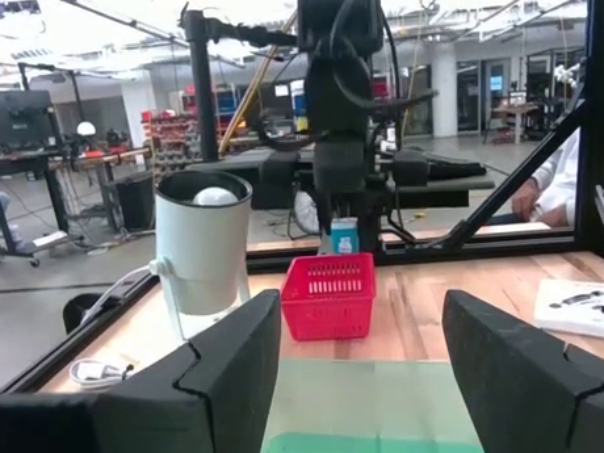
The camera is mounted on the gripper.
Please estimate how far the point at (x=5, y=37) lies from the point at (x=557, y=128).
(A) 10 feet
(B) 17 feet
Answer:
(B)
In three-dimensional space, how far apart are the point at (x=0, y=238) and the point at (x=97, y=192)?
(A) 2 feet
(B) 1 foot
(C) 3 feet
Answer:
(C)
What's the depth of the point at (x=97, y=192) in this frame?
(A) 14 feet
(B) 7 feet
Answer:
(A)
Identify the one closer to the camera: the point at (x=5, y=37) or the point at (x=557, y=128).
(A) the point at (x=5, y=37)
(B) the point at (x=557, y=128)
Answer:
(B)
